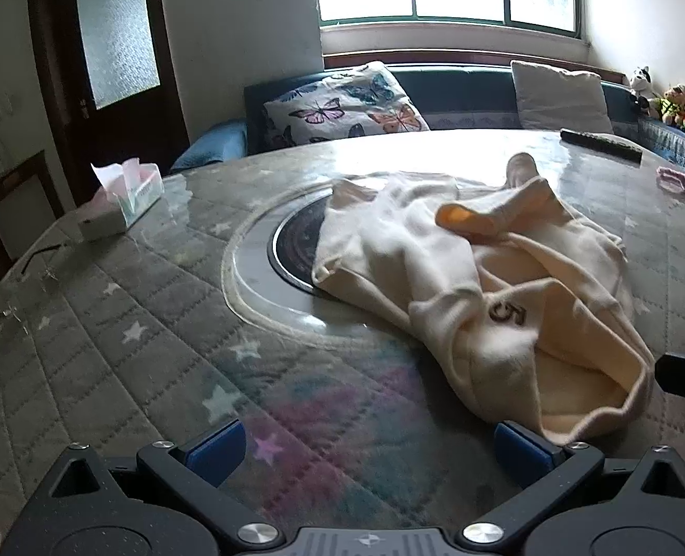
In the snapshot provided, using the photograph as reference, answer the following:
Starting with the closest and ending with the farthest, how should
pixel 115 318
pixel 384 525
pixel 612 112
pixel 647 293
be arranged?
1. pixel 384 525
2. pixel 647 293
3. pixel 115 318
4. pixel 612 112

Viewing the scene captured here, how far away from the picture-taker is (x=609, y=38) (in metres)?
1.86

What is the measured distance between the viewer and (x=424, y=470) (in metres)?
0.15

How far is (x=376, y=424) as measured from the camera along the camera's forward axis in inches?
6.88

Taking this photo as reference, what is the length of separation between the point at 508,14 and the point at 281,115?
2.00m

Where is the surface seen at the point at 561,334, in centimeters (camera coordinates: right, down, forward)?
(11.3, 2.7, 17.6)

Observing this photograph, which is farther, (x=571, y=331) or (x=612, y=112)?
(x=612, y=112)

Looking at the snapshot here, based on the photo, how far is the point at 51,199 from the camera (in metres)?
1.85

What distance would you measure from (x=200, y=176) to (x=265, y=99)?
131.9 cm

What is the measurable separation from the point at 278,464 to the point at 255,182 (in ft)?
1.32

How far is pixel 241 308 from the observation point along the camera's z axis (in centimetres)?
26.7

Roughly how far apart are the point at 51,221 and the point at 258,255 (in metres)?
2.39

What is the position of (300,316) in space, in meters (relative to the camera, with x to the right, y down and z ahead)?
(-0.028, 0.025, 0.254)

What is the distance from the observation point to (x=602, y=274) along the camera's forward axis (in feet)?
0.72

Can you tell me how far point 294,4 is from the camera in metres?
1.57

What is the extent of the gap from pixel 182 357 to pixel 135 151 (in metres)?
2.24

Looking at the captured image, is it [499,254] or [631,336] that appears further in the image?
[499,254]

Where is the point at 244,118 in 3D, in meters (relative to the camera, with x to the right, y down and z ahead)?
(-0.496, -0.804, 1.775)

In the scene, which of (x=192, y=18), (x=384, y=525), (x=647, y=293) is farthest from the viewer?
(x=192, y=18)

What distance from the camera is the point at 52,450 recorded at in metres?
0.17

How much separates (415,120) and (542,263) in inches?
59.55

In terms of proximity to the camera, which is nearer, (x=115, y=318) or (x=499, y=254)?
(x=499, y=254)

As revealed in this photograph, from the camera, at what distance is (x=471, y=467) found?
0.15 metres
